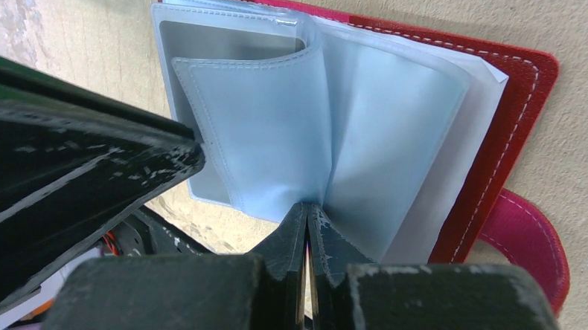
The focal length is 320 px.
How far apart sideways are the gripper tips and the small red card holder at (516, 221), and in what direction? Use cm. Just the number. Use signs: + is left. -6.6
